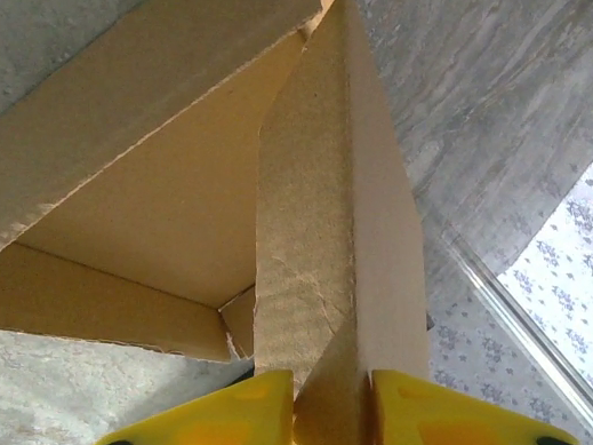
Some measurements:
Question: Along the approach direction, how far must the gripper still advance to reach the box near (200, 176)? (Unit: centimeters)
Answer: Close to 11.4 cm.

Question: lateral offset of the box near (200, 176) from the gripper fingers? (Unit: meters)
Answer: 0.055 m to the left to line up with the box near (200, 176).

